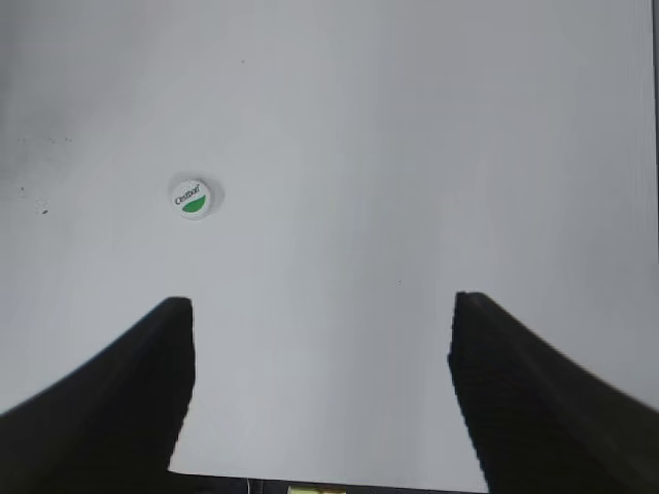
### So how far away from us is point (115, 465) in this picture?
It's 7.8cm away.

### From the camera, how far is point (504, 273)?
About 41.2cm from the camera.

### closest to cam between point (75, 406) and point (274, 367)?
That would be point (75, 406).

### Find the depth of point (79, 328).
I'd estimate 38.6cm.

